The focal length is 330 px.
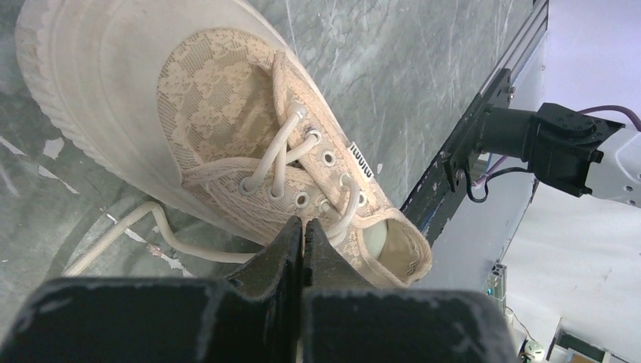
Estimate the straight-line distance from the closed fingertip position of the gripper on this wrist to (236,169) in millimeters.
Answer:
39

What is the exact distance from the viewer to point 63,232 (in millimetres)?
144

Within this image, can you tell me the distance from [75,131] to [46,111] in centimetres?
1.2

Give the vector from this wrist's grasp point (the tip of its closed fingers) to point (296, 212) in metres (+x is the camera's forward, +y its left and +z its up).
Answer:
(0.020, 0.006, 0.002)

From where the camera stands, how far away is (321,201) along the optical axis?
0.176 metres

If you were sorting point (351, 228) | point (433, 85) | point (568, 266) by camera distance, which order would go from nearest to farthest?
point (351, 228) < point (433, 85) < point (568, 266)

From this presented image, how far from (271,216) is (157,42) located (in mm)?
89

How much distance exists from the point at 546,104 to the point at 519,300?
212.1 cm

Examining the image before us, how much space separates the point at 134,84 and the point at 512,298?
8.098 ft

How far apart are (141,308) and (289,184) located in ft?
0.427

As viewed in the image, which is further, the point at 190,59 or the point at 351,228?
the point at 351,228

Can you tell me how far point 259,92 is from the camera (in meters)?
0.158

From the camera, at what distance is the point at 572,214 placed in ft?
3.797

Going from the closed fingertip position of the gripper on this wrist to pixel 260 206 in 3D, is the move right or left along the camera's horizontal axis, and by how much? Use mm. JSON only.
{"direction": "left", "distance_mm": 22}

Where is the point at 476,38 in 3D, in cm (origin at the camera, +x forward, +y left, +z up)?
(39.2, -19.0, 17.6)

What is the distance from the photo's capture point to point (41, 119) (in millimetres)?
129

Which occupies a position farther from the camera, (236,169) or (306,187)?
(306,187)

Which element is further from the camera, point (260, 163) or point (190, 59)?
point (260, 163)

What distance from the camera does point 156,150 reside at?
4.56 inches

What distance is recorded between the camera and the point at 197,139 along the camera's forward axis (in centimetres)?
14.1

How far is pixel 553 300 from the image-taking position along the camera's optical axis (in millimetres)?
1831

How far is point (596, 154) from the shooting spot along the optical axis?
13.35 inches

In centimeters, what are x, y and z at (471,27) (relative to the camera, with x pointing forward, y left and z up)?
(37.4, -17.5, 18.0)

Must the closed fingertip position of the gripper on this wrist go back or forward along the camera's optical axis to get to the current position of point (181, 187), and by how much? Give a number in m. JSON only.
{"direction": "back", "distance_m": 0.019}

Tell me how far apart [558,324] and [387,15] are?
8.061 ft

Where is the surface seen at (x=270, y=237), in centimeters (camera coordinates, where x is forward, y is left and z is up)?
(16.6, 2.5, -2.8)

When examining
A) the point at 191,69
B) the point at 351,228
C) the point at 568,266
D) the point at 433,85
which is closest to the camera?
the point at 191,69
